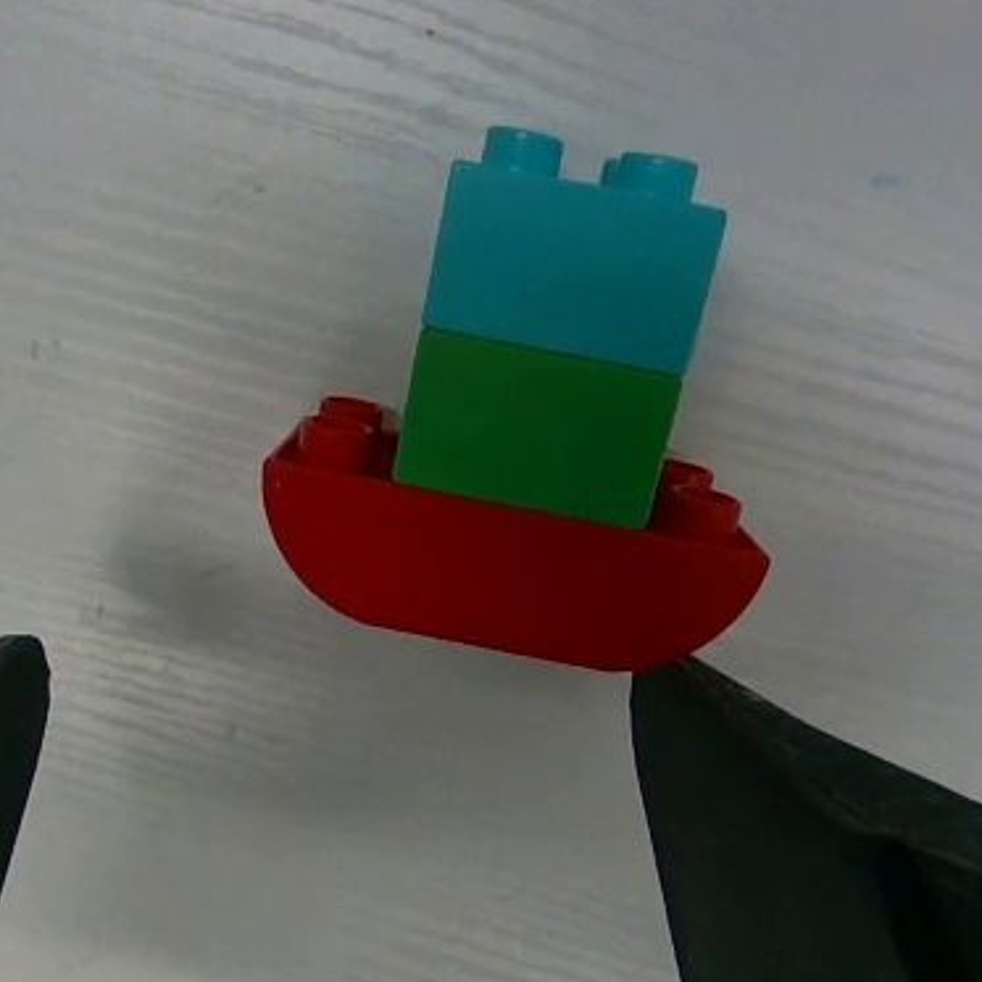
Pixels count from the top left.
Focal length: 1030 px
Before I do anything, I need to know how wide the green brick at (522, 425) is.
1.9cm
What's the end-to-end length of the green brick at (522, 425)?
3.1cm
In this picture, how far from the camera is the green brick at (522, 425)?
12.5cm
